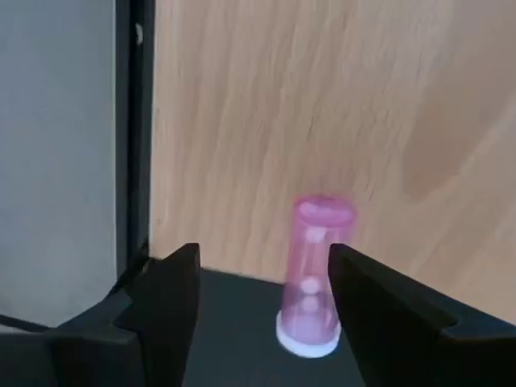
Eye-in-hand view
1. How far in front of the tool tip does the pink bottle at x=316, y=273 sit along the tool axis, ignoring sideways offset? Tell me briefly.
Around 0.024 metres to go.
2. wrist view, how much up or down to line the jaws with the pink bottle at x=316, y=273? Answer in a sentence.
Jog 0.021 metres down.
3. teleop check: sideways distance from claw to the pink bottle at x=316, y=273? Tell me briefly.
Just about 0.020 metres to the right.
